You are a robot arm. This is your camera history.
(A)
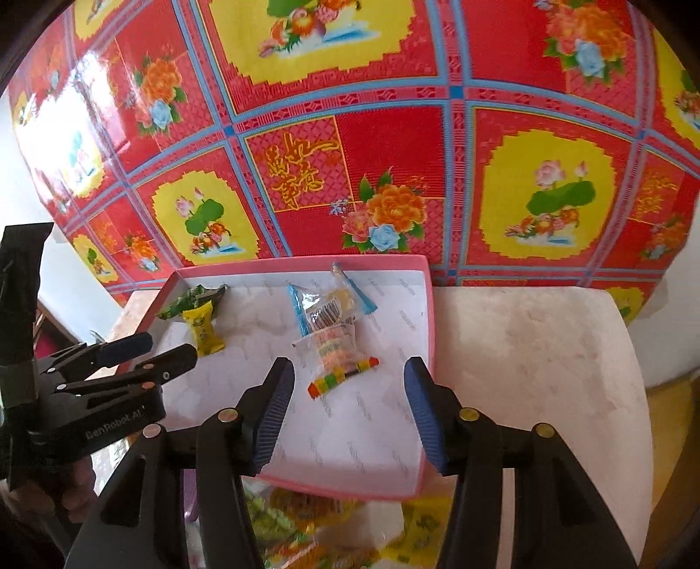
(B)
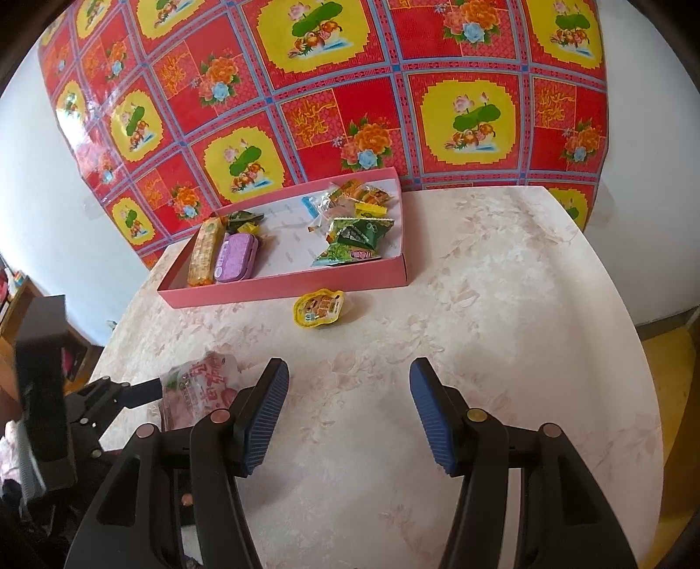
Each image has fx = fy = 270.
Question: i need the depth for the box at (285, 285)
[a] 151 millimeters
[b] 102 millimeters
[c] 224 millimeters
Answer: [c]

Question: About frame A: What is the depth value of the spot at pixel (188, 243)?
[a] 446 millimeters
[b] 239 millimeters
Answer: [b]

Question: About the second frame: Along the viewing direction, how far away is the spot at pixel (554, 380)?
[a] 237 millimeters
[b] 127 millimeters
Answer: [b]

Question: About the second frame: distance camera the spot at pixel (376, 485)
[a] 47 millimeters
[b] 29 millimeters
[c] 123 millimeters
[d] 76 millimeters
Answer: [c]

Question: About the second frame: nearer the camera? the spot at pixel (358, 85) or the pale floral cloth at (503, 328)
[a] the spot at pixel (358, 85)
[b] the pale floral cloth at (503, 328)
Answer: [b]

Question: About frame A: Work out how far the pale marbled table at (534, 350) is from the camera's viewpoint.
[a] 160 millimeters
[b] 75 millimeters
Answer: [a]

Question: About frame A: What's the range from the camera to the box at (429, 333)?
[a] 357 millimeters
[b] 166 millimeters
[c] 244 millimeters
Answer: [b]

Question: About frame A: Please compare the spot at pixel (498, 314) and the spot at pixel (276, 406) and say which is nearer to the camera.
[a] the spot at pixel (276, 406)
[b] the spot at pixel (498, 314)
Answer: [a]

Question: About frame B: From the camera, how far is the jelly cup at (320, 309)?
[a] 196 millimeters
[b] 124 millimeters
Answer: [a]

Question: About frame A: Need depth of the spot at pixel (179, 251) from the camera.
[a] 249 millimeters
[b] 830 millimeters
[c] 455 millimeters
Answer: [a]

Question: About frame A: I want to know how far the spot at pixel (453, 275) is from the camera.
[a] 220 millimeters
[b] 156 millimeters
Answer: [a]

